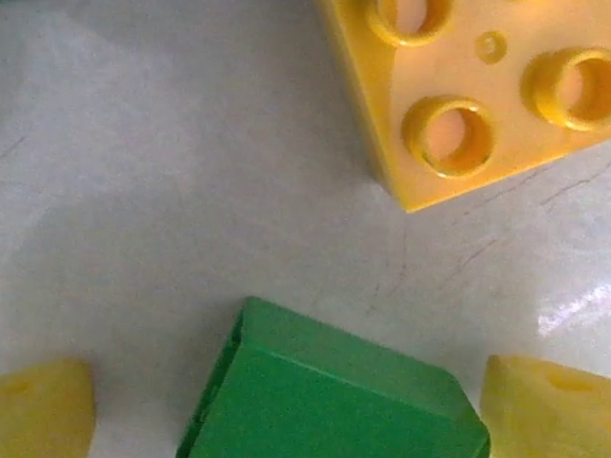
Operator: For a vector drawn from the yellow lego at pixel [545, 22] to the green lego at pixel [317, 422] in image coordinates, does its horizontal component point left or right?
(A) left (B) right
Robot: (A) left
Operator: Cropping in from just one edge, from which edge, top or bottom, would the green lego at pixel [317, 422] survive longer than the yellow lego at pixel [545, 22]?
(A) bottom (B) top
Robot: (B) top
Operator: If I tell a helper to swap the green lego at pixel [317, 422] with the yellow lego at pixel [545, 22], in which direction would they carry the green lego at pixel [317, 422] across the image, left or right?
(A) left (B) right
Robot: (B) right
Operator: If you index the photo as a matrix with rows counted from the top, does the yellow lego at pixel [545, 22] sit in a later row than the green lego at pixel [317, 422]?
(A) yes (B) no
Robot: (B) no
